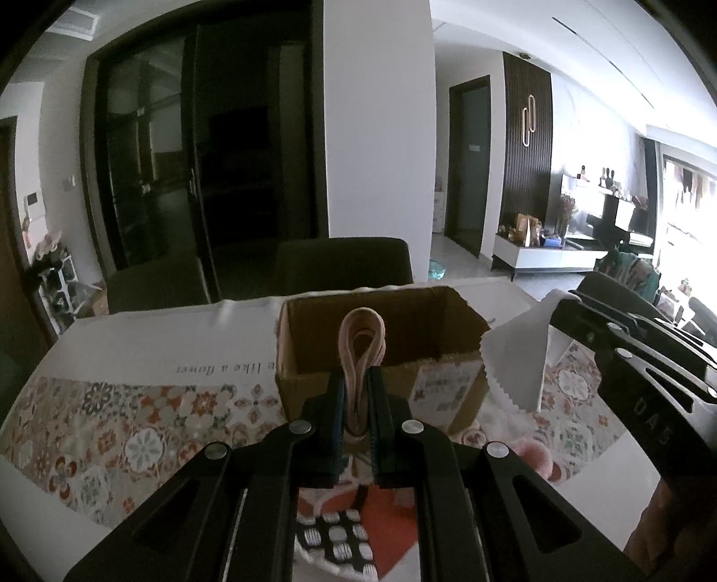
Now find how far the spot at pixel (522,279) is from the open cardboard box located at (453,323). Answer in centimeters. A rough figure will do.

250 centimeters

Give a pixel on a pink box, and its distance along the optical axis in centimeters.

can't see any pink box

